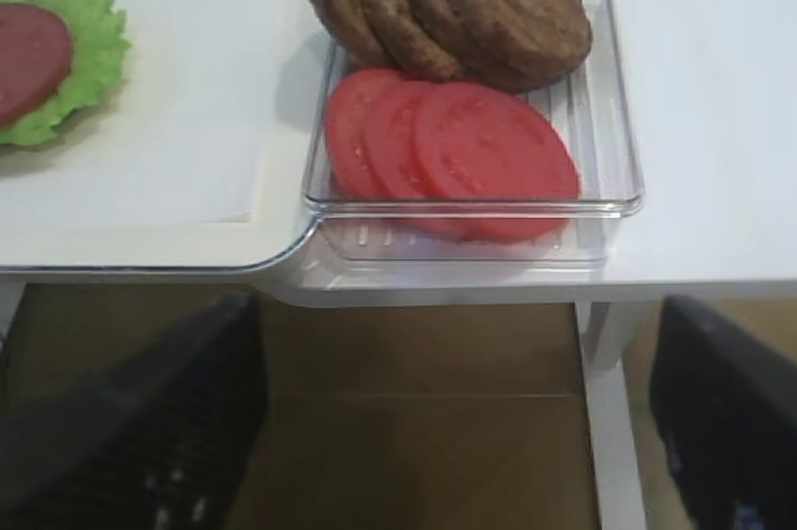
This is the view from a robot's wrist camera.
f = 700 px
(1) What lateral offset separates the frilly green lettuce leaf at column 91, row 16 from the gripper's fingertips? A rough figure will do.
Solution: Left by 19 cm.
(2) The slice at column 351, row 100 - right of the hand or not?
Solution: Nope.
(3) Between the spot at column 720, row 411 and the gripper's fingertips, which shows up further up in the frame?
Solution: The gripper's fingertips.
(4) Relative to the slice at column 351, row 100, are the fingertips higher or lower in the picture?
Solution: Lower.
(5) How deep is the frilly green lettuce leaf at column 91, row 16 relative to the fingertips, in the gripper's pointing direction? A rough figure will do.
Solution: 27 cm.
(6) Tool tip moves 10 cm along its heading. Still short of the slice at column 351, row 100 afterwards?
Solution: Yep.
